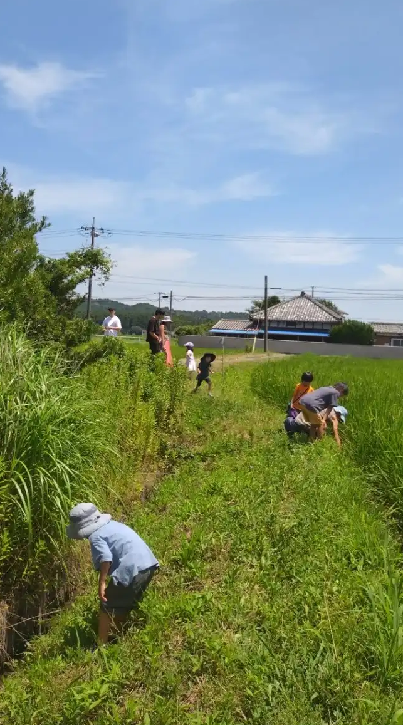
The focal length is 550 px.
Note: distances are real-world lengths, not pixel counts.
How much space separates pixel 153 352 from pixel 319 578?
7.55 meters

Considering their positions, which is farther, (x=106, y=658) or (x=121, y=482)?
(x=121, y=482)

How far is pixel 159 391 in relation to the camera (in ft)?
26.7

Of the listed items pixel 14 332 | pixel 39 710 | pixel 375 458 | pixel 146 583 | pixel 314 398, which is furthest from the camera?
pixel 314 398

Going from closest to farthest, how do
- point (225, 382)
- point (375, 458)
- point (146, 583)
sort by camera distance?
1. point (146, 583)
2. point (375, 458)
3. point (225, 382)

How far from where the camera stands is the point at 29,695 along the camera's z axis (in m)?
3.09

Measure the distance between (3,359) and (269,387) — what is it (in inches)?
361

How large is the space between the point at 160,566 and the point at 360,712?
1.86m

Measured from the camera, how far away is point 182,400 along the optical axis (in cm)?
858

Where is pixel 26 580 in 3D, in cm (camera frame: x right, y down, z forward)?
(-121, 151, 380)

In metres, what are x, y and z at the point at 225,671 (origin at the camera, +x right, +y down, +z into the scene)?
(0.13, 1.68, 2.99)

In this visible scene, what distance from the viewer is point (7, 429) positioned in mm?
3949

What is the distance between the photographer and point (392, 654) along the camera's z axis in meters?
2.99

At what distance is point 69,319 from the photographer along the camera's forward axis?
730 centimetres

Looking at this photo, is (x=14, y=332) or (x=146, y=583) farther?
(x=14, y=332)

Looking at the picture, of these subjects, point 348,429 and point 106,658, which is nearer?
point 106,658

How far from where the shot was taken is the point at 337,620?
3354 millimetres

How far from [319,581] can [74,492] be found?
6.35 feet

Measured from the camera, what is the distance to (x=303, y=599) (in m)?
3.58

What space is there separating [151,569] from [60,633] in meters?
0.82

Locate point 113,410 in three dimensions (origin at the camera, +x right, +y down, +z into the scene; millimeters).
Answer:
(-989, 545, 6196)

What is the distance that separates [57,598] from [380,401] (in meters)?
5.98

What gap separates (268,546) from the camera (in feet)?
14.0
